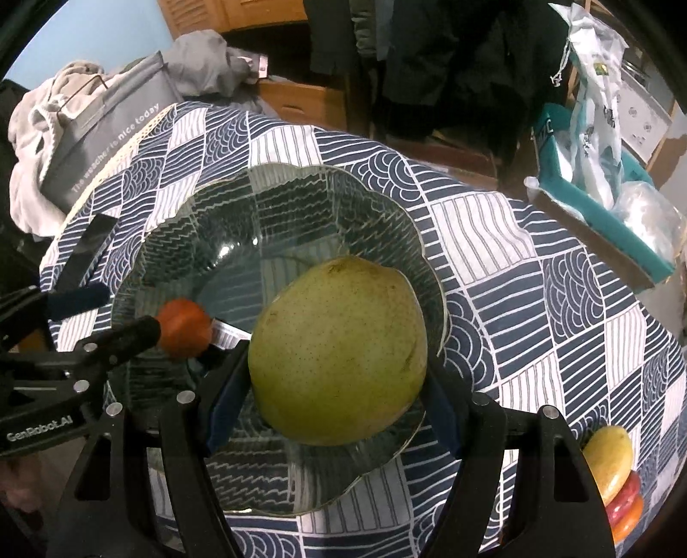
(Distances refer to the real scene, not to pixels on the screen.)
distance from point (x=247, y=422) to point (x=317, y=262)? Use a full sentence. Point (x=317, y=262) lies at a distance from point (x=247, y=422) of about 5.3 inches.
Is the distance from the camera to point (x=247, y=422) smaller than the distance from the camera to point (x=332, y=171)? Write 1 for yes and 0 for no. 1
Compute the depth of point (x=533, y=311) in camera coordinates. Use a full sentence. From where the picture was taken, point (x=533, y=311) is about 6.0 inches away.
Which lies at the greater depth: point (x=208, y=310) or point (x=352, y=310)? Use a full sentence. Of point (x=208, y=310) and point (x=352, y=310), the one farther from the camera is point (x=208, y=310).
Which sits closer to the camera, point (x=307, y=383) or point (x=317, y=262), in this frame? Use a full sentence. For point (x=307, y=383) versus point (x=317, y=262), closer to the camera is point (x=307, y=383).
What's the length of the vector from point (x=307, y=383) to point (x=208, y=310)? Use a full sentence. A string stretched from point (x=307, y=383) to point (x=208, y=310) would measure 6.3 inches.
